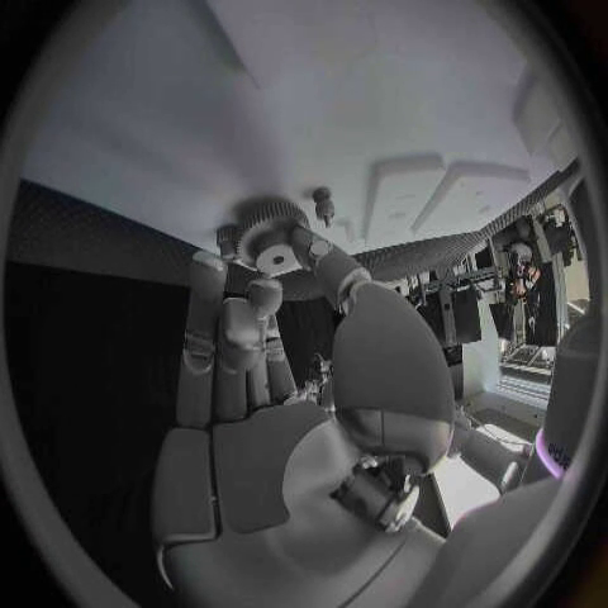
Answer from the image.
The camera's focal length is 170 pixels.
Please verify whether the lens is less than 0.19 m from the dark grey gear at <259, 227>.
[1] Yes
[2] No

1

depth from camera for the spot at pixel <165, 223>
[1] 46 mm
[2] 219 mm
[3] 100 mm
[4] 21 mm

3

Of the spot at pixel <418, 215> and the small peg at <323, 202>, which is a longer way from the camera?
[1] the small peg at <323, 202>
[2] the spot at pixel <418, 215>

2

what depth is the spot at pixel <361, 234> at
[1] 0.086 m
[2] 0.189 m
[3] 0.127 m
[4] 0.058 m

2

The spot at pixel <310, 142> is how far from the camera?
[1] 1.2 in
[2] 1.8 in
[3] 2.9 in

3

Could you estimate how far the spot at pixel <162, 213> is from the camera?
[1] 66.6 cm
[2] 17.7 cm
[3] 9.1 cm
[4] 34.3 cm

3

